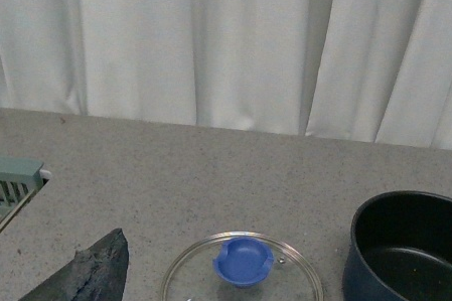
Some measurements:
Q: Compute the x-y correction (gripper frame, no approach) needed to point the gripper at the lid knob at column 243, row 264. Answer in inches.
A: 0.9 in to the left, then 8.5 in down.
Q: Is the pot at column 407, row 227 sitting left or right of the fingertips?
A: Right.
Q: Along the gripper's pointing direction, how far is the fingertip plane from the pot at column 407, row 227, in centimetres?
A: 29.7 cm.
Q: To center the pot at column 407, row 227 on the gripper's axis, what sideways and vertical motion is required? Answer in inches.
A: 6.7 in to the right, then 9.0 in down.
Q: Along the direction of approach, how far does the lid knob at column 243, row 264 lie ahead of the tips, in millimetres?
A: 223 mm.
